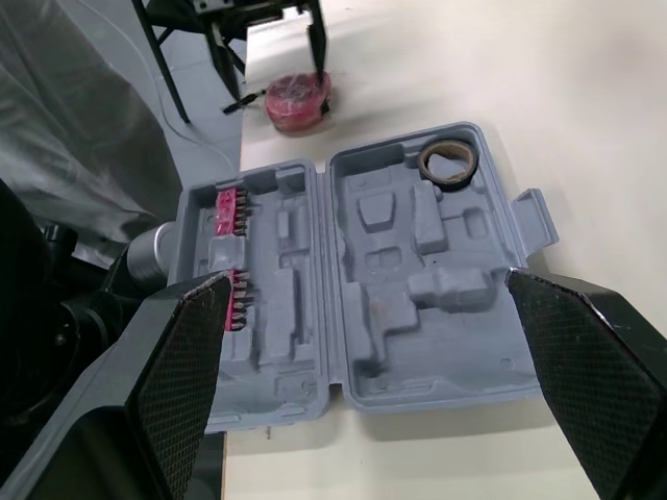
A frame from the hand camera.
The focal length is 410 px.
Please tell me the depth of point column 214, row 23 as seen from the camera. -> 33.3 cm
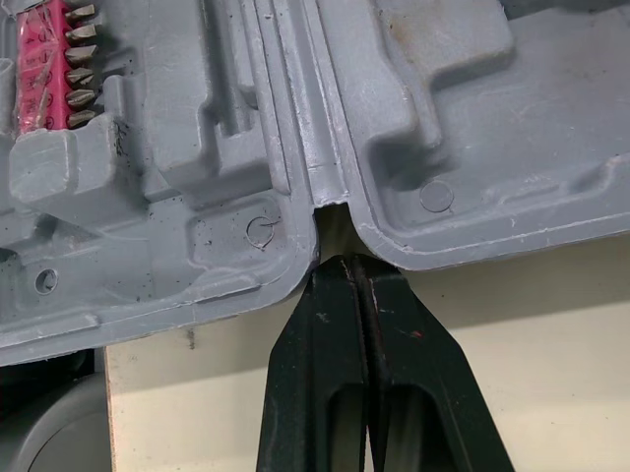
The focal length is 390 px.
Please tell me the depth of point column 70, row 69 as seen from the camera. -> 12.2 cm
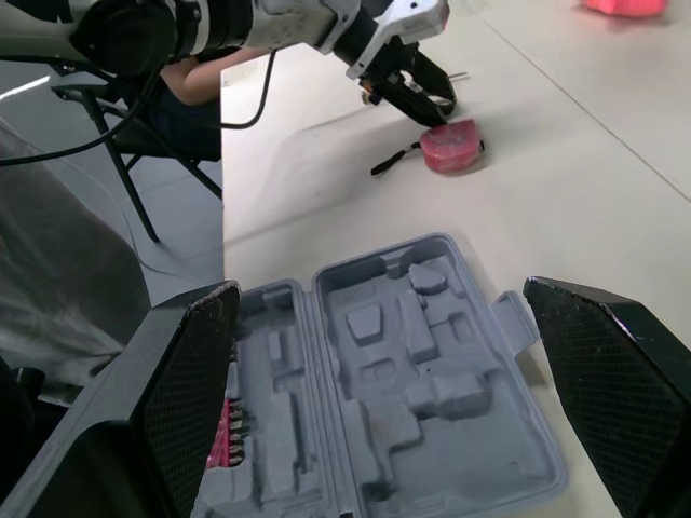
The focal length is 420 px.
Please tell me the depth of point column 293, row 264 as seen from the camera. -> 38.8 cm
